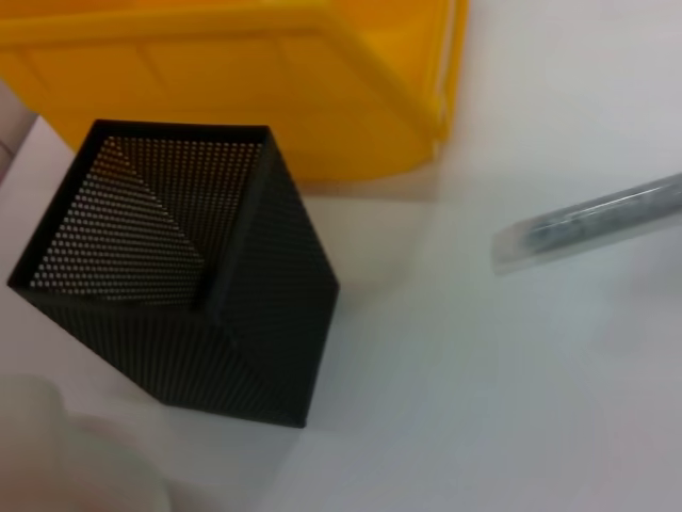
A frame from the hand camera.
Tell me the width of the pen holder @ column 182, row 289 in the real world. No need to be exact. 13 cm
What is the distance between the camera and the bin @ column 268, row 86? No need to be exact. 28 cm
